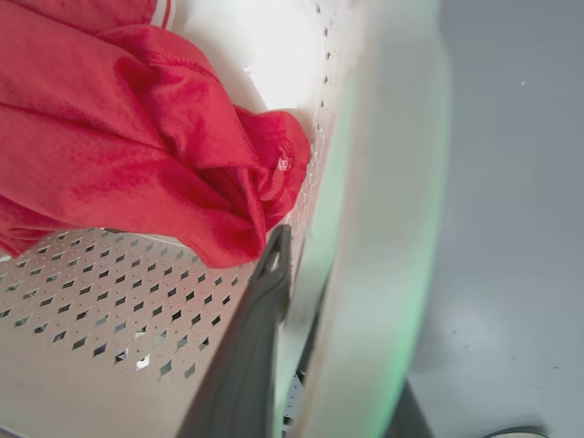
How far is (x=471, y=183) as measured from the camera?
1.183ft

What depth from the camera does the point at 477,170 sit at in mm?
353

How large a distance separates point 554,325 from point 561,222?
174 mm

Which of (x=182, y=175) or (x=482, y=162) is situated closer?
(x=182, y=175)

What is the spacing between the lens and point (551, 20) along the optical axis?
0.905 feet

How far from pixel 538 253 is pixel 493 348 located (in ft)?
0.59

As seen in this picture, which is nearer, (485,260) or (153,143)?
(153,143)

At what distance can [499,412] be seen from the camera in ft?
1.74

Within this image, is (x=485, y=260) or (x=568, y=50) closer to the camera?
(x=568, y=50)

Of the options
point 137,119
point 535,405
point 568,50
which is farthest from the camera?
point 535,405

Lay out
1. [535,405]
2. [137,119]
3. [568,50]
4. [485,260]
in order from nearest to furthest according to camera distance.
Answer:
1. [137,119]
2. [568,50]
3. [485,260]
4. [535,405]

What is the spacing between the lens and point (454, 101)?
0.32 m

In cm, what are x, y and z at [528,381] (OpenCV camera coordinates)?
(39.6, 27.2, 48.1)

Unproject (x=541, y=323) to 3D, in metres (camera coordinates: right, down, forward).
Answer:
(0.366, 0.154, 0.424)

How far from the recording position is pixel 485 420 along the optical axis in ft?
1.80

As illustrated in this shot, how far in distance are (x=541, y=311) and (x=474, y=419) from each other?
0.29m

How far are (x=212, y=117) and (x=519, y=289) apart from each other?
17.92 inches

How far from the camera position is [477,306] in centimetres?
43.1

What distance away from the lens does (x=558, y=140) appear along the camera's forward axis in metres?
0.32

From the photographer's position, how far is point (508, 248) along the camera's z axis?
38.3 cm

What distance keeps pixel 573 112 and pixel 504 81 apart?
8.5 centimetres

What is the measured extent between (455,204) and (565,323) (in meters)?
0.26

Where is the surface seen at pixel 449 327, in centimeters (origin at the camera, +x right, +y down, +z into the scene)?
(24.5, 16.9, 45.9)
